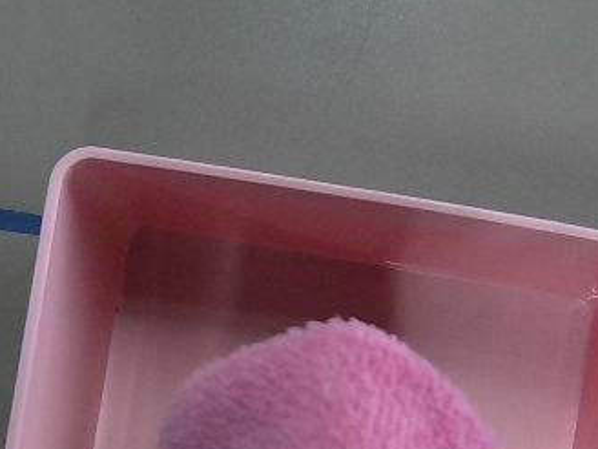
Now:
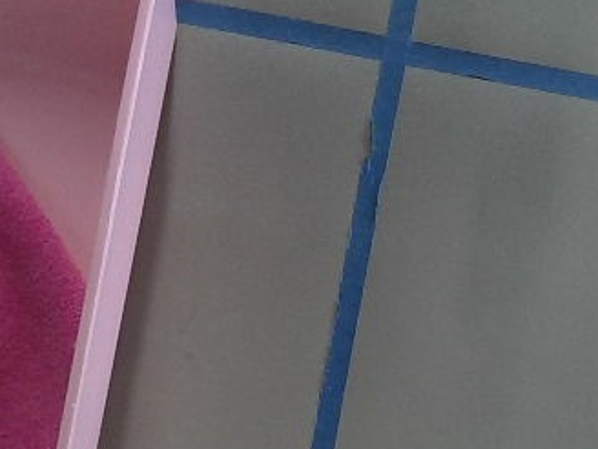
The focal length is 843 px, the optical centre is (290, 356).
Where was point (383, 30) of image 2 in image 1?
out of view
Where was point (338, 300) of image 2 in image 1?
out of view
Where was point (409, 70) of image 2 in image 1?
out of view
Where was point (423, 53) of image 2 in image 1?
out of view
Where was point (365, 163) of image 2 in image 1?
out of view
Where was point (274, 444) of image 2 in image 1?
out of view
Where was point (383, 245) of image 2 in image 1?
out of view
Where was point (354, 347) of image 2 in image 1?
out of view
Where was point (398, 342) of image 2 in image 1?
out of view
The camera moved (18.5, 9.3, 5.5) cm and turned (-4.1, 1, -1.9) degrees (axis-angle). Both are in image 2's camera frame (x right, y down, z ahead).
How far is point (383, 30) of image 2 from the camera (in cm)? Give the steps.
Same point in image 1: out of view, so can't triangulate
Depth ~ 34.9 cm
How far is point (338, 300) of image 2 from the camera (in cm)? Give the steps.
Same point in image 1: out of view, so can't triangulate
Depth ~ 35.7 cm
